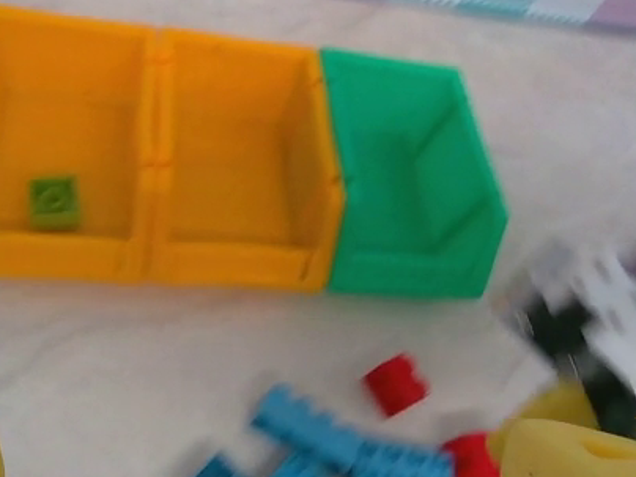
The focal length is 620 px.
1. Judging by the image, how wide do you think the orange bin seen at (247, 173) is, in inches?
4.7
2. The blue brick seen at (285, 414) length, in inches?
2.5
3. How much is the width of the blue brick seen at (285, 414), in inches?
1.0
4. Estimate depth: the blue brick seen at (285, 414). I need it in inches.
14.5
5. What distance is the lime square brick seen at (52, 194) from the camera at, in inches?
16.2
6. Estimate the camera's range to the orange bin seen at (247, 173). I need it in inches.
19.2
